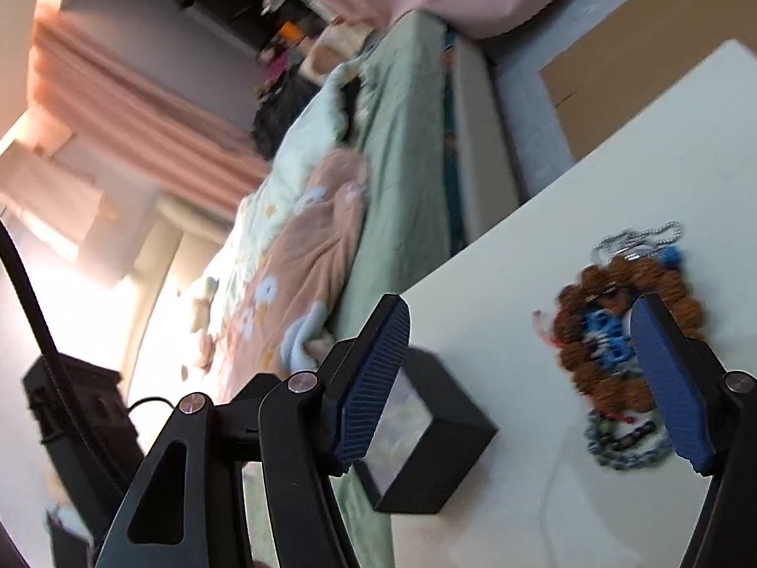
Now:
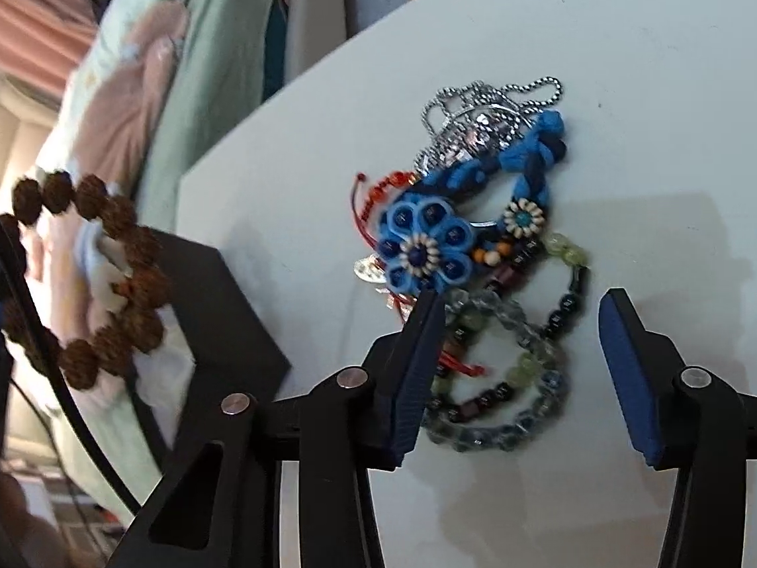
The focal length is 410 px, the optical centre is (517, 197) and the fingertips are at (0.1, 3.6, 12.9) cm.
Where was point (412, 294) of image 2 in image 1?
[591, 371]
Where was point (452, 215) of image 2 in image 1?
[615, 319]
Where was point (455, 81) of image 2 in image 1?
[612, 230]
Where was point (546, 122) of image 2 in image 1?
[668, 255]
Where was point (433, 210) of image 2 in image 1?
[602, 317]
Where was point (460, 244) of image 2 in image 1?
[620, 335]
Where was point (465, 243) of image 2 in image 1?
[624, 335]
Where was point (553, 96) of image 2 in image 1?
[676, 235]
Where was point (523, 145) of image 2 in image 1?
[658, 272]
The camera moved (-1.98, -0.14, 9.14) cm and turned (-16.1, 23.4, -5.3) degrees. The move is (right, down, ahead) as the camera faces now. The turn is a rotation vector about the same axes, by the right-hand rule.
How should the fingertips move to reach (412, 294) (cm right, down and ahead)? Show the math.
Match in image 1: (591, 371)
Lens distortion: too large to triangulate
Depth by eye ≈ 14.9 cm
Right of the camera ≈ -4.0 cm
Down from the camera ≈ 3.7 cm
From the fingertips = (right, down, depth) - fingertips = (-4.0, 3.7, 14.9) - (0.1, 3.6, 12.9) = (-4.1, 0.1, 2.0) cm
Would closing now pinch that exact spot? no
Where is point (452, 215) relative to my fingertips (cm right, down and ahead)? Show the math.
Match in image 1: (615, 319)
Lens distortion: too large to triangulate
Depth by eye ≈ 15.0 cm
Right of the camera = (x - centre x) * depth / focal length = (452 - 517) * 15.0 / 410 = -2.4 cm
Down from the camera = (y - centre y) * depth / focal length = (215 - 197) * 15.0 / 410 = 0.7 cm
From the fingertips = (right, down, depth) - fingertips = (-2.4, 0.7, 15.0) - (0.1, 3.6, 12.9) = (-2.5, -2.9, 2.1) cm
Would closing now pinch that exact spot? no
